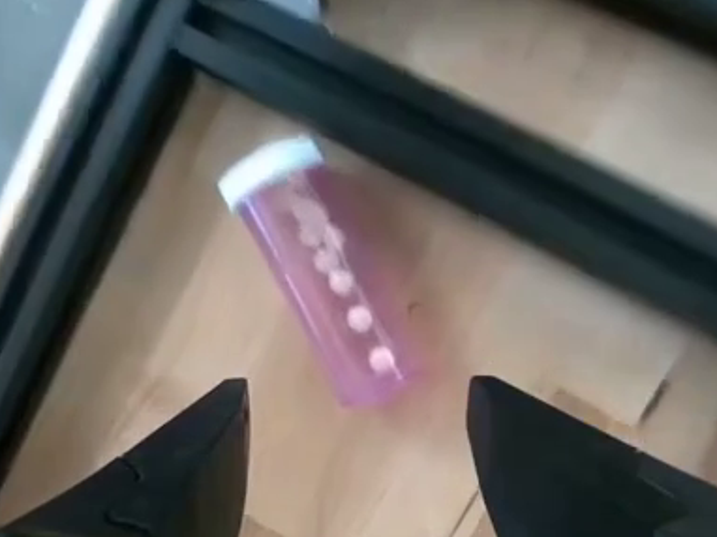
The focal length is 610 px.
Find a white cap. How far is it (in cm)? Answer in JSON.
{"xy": [288, 154], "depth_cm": 14.4}
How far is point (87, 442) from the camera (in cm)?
18.3
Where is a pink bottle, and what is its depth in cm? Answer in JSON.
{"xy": [284, 192], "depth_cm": 15.8}
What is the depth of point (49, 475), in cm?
18.7
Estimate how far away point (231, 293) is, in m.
0.170
